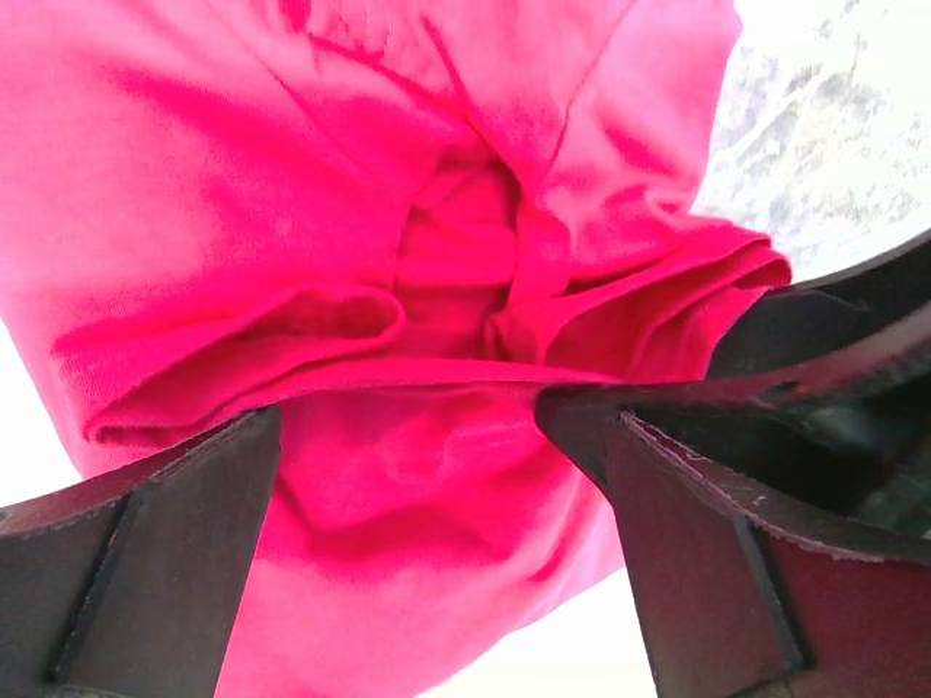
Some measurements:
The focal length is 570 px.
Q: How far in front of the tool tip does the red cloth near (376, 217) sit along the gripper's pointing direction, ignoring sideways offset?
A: 4.5 cm from the fingertips.
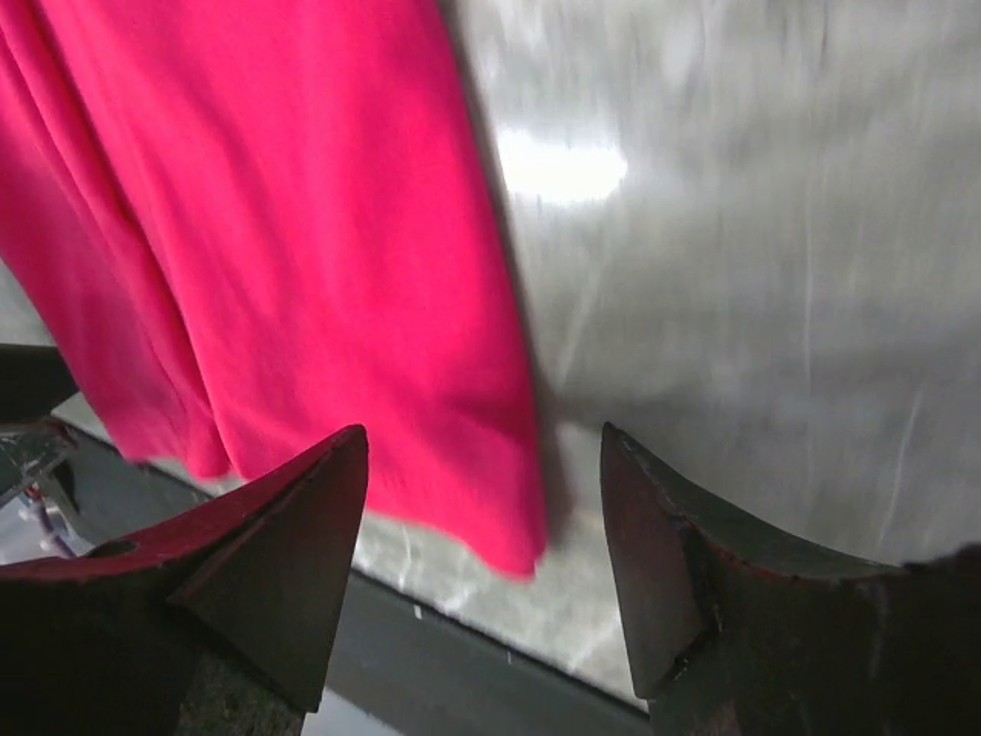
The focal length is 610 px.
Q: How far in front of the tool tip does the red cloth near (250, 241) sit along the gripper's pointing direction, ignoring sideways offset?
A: 5.2 cm from the fingertips.
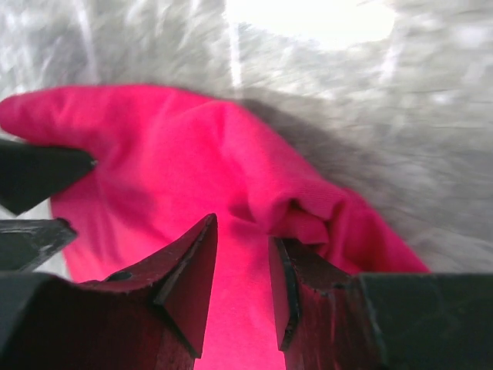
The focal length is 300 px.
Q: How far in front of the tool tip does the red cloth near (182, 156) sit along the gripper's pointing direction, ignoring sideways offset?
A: 2.9 cm from the fingertips.
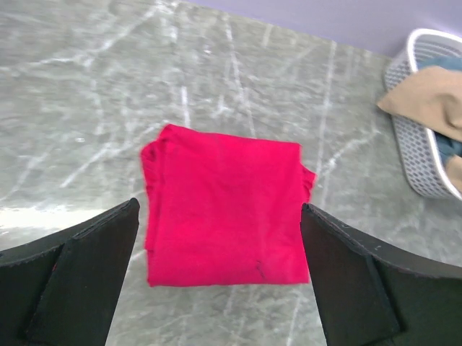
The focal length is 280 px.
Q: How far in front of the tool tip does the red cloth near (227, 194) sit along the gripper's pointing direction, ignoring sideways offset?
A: 14.9 cm from the fingertips.
